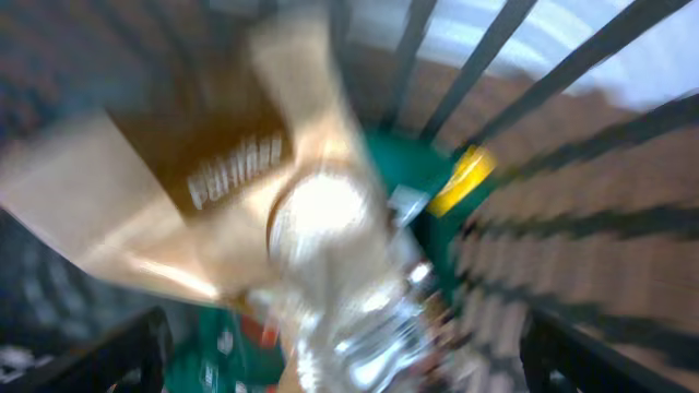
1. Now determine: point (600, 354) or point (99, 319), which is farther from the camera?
point (99, 319)
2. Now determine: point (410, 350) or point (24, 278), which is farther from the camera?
point (24, 278)
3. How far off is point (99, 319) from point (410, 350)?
10.2 inches
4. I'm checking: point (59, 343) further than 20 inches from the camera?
no
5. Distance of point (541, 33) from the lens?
10.8 inches
